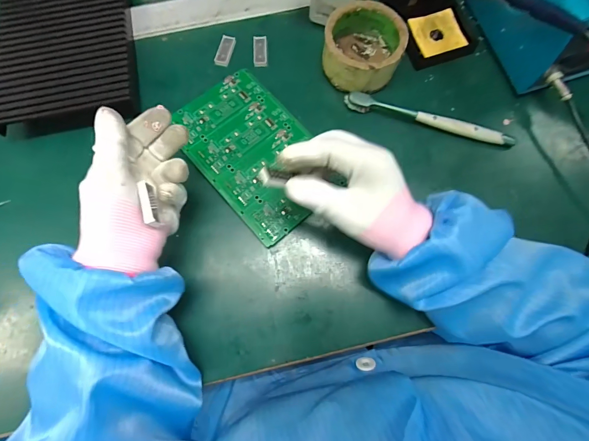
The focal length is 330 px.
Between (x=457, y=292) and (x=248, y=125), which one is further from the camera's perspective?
(x=248, y=125)

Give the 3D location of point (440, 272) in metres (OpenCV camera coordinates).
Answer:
(0.110, 0.039, 0.247)

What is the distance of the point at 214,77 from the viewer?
377mm

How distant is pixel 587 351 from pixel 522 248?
86 mm

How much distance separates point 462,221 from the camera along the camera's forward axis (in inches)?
9.39

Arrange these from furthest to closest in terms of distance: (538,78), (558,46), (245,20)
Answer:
(245,20)
(538,78)
(558,46)

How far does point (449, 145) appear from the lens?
0.36m

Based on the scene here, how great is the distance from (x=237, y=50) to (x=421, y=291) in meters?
0.33

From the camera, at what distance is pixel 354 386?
278 millimetres

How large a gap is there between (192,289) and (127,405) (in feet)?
0.36

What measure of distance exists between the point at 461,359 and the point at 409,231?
14.7 centimetres

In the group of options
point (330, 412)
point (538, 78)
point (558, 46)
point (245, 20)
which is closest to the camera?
point (330, 412)

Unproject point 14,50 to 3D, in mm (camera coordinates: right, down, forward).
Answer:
(-310, -189, 363)

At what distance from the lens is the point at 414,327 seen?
321mm

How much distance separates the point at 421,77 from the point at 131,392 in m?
0.42

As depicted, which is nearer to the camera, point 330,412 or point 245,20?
point 330,412

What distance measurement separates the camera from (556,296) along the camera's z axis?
0.26 m

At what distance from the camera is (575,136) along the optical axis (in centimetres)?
36.3

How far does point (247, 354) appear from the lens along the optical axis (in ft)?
1.03

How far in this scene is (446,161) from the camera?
0.35 m

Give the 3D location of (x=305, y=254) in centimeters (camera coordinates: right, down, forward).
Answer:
(1.2, 3.5, 33.4)

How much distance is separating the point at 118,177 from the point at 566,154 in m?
0.46

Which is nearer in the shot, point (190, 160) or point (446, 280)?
point (446, 280)
